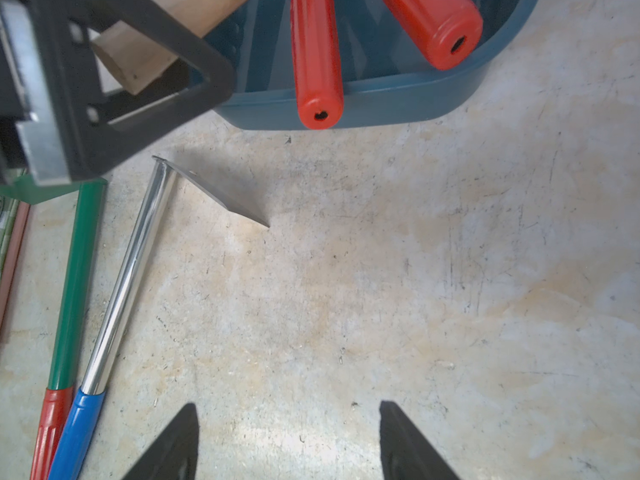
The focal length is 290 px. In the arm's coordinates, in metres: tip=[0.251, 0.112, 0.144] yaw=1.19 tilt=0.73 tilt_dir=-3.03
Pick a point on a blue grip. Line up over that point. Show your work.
Blue grip: pixel (76, 435)
Where the gripper would land: (361, 345)
Gap right in the image ≈ -0.286 m
Gap up in the image ≈ -0.100 m
Image right, in the arm's axes = (cos(yaw), sin(yaw)) = (cos(1.19), sin(1.19)) = (0.372, 0.928)
Image up, in the arm's axes = (-sin(yaw), cos(yaw)) = (-0.928, 0.372)
Move = gap right × image right + gap up × image up = -0.286 × (0.372, 0.928) + (-0.100) × (-0.928, 0.372) = (-0.014, -0.303) m
New position = tip + move = (0.251, 0.112) + (-0.014, -0.303) = (0.237, -0.191) m
Distance to move = √((-0.014)² + (-0.303)²) = 0.303 m
Already lined up (within 0.02 m)? 0.303 ≥ 0.02, so no
